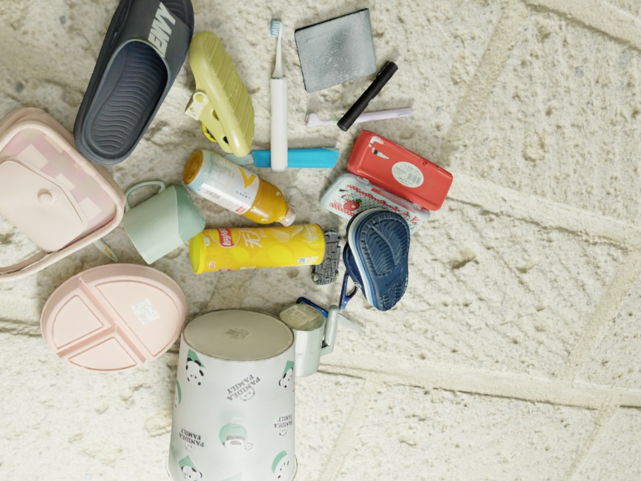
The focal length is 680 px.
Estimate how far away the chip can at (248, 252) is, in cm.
109.6
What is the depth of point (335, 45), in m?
1.010
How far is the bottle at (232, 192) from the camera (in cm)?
104.5
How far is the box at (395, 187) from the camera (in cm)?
114.2
